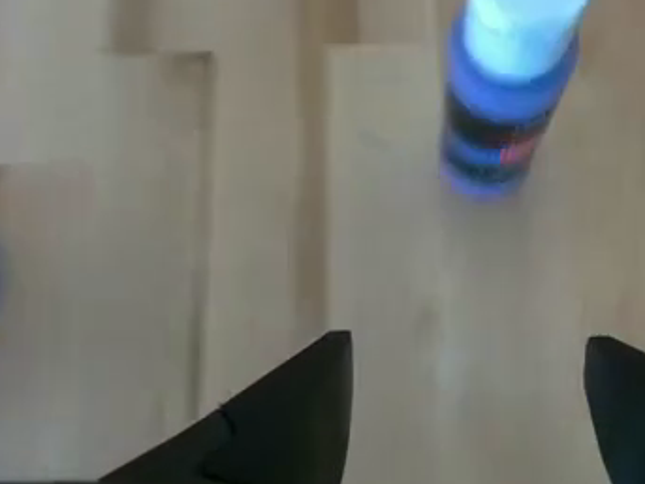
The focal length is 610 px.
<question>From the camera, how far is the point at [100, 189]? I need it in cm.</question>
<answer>24.2</answer>
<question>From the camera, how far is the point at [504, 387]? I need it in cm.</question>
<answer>20.0</answer>
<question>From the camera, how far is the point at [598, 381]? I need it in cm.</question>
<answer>9.3</answer>
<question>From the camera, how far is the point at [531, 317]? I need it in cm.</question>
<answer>20.4</answer>
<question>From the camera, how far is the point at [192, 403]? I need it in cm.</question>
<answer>21.5</answer>
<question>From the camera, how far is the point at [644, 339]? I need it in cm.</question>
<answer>19.6</answer>
